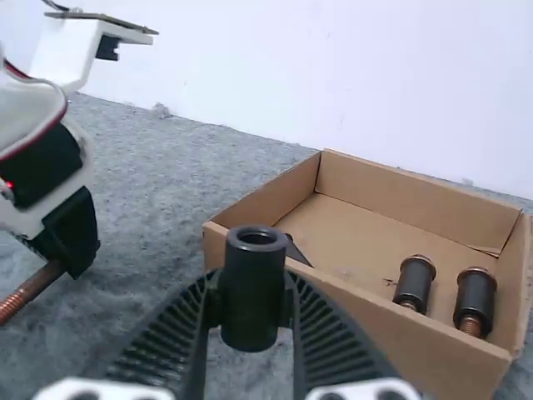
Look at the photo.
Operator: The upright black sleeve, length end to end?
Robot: Roughly 3.7 cm
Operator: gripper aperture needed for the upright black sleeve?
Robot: Roughly 2.0 cm
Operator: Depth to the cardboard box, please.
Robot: Roughly 24.6 cm
